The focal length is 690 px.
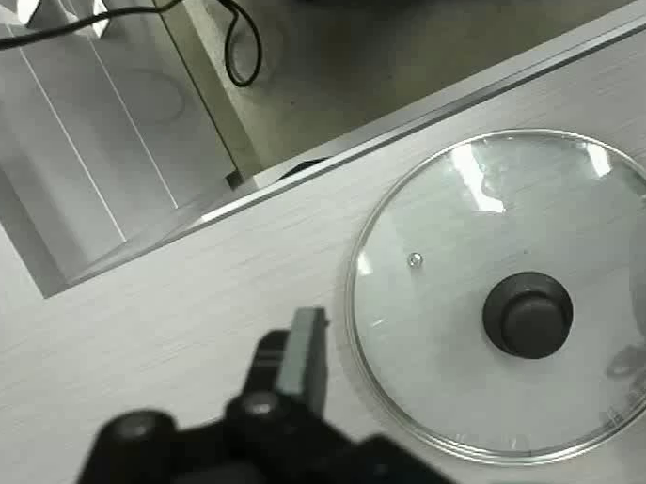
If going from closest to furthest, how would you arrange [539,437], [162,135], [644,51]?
[644,51] → [539,437] → [162,135]

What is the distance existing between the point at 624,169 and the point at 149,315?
361 mm

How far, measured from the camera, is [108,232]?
29.91 inches

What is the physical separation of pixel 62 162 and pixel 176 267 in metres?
0.280

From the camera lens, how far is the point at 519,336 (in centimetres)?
44.5

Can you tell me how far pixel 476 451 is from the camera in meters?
0.519

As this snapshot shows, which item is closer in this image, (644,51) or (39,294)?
(644,51)

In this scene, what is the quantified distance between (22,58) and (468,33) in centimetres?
91.8

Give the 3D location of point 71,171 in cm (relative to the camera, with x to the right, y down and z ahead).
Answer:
(-25.8, -7.3, 74.4)

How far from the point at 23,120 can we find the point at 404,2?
91.2 cm

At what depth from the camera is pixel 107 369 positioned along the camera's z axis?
21.57 inches

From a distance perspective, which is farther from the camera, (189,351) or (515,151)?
(189,351)

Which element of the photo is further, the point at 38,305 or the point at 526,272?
the point at 38,305

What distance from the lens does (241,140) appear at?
147.0 cm

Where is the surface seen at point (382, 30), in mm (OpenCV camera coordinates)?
(123, -433, 1417)

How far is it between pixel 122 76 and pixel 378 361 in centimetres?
68.6

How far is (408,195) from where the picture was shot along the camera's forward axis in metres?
0.485

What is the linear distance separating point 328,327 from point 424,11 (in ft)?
3.444

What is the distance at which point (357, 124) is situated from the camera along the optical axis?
1.466 meters

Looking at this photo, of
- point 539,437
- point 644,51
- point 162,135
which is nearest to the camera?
point 644,51

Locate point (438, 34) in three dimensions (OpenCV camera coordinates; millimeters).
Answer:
(238, -425, 1404)

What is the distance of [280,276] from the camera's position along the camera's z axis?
20.18 inches

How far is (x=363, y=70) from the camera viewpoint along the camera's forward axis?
1.439m
